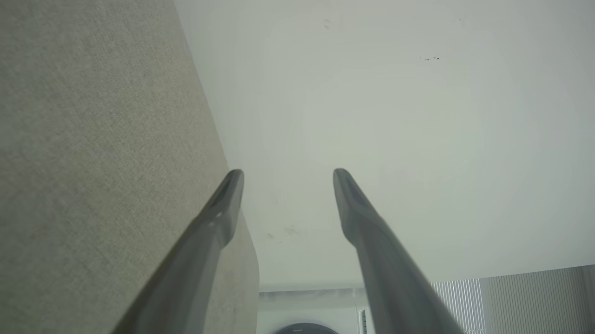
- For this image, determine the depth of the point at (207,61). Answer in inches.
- 20.9 inches
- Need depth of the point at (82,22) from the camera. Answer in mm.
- 156 millimeters
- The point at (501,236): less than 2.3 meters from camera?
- Yes
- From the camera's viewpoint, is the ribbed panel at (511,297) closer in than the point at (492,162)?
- No
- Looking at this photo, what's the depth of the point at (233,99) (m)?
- 0.587 meters
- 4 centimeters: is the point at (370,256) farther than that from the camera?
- Yes
